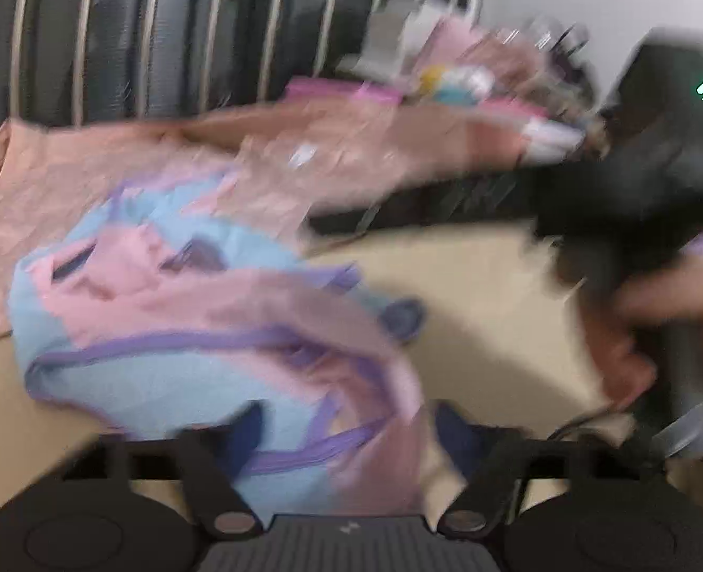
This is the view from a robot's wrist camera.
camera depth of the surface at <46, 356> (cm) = 18
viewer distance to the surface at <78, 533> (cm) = 4
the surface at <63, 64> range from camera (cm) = 51
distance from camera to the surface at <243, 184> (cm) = 48
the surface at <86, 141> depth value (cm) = 57
